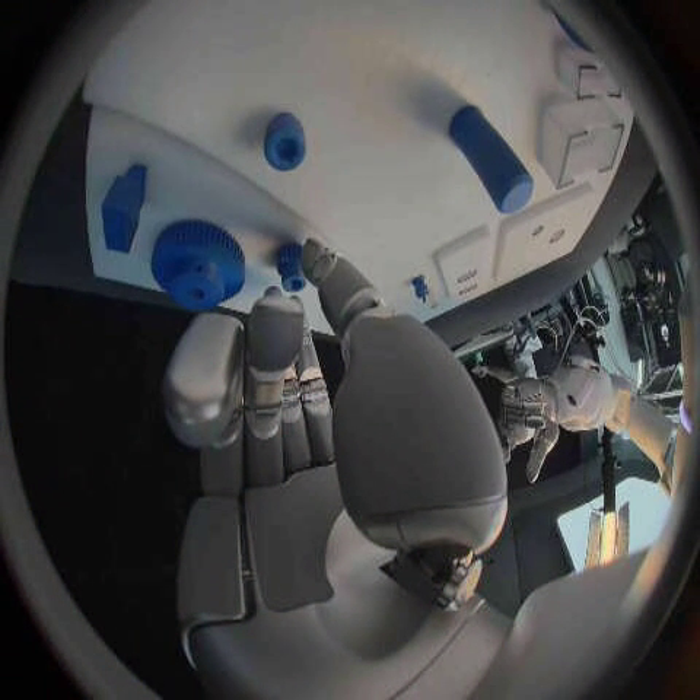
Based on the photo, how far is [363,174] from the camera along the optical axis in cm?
7.5

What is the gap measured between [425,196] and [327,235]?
61 millimetres

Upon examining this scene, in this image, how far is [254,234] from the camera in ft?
0.327

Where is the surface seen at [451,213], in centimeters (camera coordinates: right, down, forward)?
(7.3, -7.5, 11.0)

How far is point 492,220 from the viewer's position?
11.9 cm

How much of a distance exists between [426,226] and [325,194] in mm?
79

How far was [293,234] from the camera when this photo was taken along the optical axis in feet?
0.356

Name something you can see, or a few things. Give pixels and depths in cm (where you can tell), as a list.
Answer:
- blue cylinder (490, 155)
- blue block (124, 204)
- blue gear (197, 263): 8.5 cm

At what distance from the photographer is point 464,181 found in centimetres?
8.6

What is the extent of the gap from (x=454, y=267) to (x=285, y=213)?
15.3cm

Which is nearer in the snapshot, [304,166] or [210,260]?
[304,166]

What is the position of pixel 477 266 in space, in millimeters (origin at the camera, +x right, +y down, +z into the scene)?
(135, -68, 165)

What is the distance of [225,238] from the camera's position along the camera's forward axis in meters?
0.091

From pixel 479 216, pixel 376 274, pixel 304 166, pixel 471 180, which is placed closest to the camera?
pixel 304 166

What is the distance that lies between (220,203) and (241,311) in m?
0.102

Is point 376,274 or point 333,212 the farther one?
point 376,274

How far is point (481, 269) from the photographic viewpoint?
173 mm

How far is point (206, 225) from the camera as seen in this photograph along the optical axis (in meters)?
0.082
